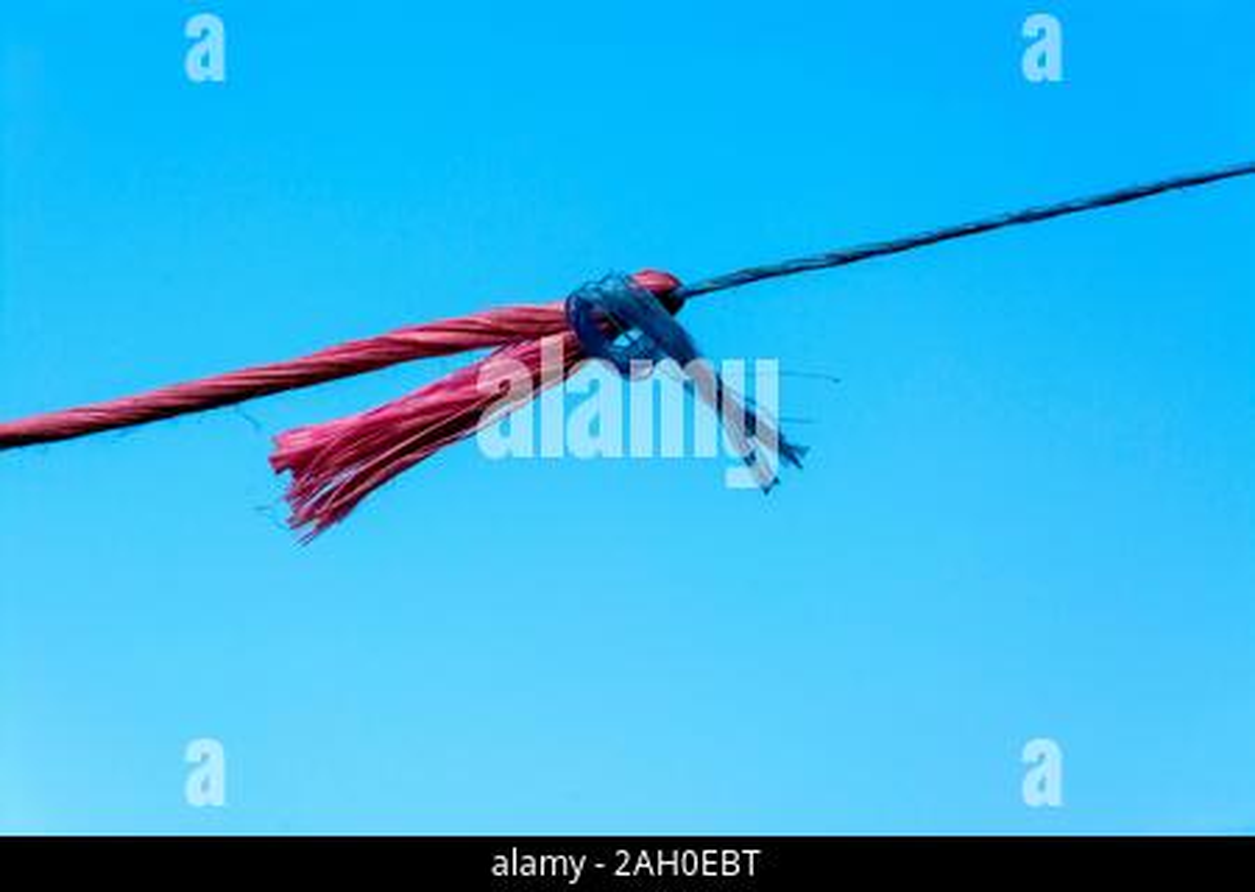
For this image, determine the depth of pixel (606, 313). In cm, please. In camera coordinates, pixel (606, 313) has a depth of 54.4 centimetres.
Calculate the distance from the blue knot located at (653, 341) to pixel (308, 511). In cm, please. Measured point to point, the blue knot located at (653, 341) and pixel (308, 511) are 8.1 centimetres apart.
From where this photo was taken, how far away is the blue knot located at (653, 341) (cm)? The camera is separated from the blue knot located at (653, 341) by 54.8 centimetres.
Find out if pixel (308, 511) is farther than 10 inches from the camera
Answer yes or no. yes
